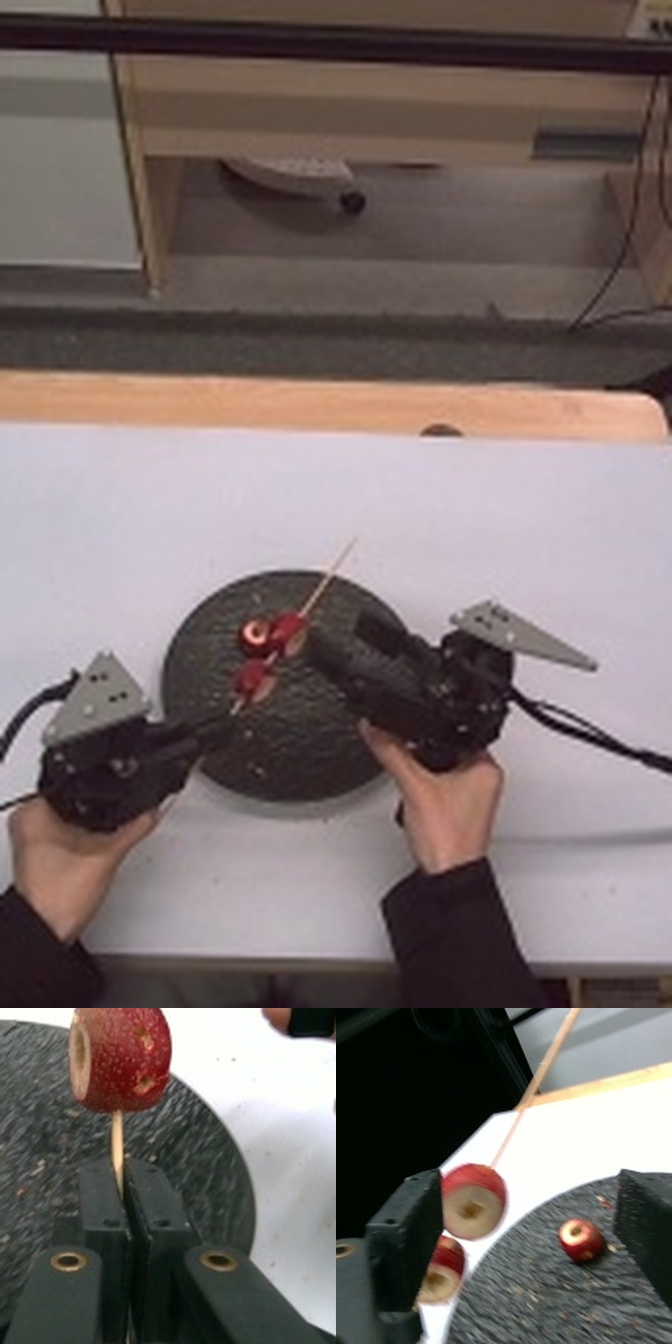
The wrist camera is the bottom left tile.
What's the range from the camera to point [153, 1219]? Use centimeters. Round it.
8 centimeters.

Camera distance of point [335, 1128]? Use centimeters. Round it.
32 centimeters.

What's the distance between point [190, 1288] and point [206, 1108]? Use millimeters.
185 millimeters.

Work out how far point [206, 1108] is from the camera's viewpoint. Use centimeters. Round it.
25 centimeters.

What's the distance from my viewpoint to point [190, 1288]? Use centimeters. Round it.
7 centimeters.

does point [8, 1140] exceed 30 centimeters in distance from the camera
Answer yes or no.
No.

